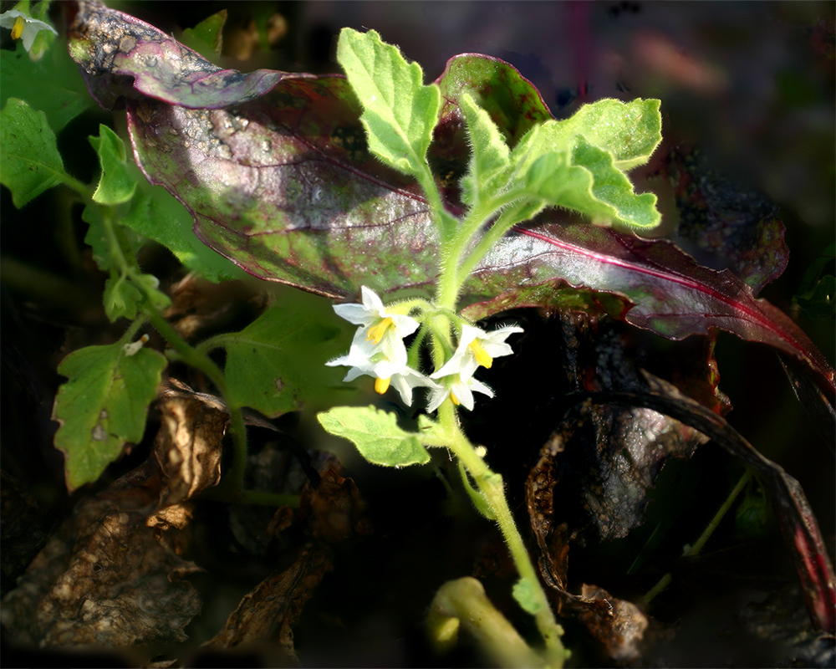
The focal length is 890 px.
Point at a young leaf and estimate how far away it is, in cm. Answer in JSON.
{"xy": [390, 99], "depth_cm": 10.1}
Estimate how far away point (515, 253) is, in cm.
12.3
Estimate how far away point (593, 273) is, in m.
0.124
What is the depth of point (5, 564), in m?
0.118
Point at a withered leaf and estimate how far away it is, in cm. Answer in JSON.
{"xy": [305, 572], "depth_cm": 11.9}
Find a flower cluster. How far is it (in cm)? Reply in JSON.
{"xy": [393, 354], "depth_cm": 10.2}
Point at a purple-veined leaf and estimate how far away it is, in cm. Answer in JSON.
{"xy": [291, 188], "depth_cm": 11.9}
